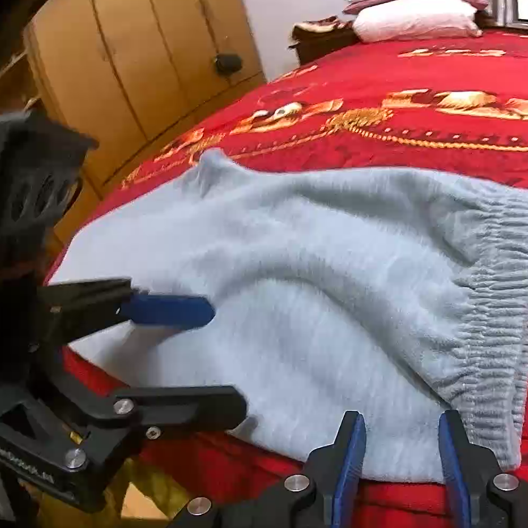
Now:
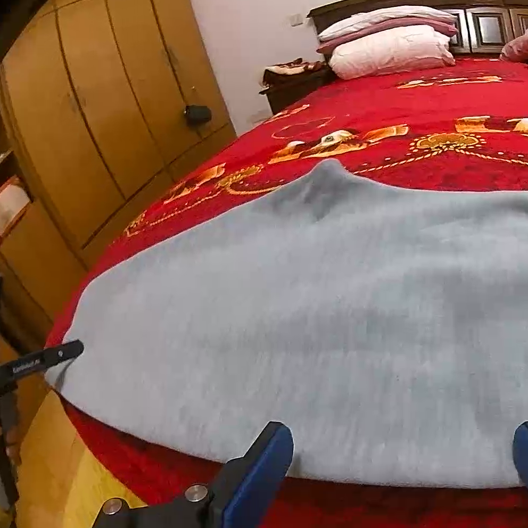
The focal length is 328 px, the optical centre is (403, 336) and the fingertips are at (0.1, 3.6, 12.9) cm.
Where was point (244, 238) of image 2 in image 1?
[165, 208]
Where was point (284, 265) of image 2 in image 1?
[169, 234]
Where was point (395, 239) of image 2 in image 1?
[219, 221]
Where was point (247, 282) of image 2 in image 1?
[147, 246]
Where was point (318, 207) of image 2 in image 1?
[202, 189]
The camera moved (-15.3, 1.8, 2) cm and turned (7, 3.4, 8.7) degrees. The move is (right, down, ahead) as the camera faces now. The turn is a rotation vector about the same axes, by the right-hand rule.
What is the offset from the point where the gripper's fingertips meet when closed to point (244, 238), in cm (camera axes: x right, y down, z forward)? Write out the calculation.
In image 1: (165, 208)
Lens distortion: too large to triangulate
Estimated depth: about 22.7 cm
Right of the camera: about -12.5 cm
Down from the camera: about -7.7 cm
From the fingertips = (right, down, depth) - fingertips = (-12.5, -7.7, 22.7) - (0.1, 3.6, 12.9) = (-12.6, -11.3, 9.8) cm
Is that point where the fingertips would close? no
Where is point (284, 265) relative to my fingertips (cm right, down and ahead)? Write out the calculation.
In image 1: (169, 234)
Lens distortion: too large to triangulate
Estimated depth: about 19.7 cm
Right of the camera: about -7.7 cm
Down from the camera: about -4.6 cm
From the fingertips = (right, down, depth) - fingertips = (-7.7, -4.6, 19.7) - (0.1, 3.6, 12.9) = (-7.8, -8.2, 6.8) cm
Is that point where the fingertips would close? no
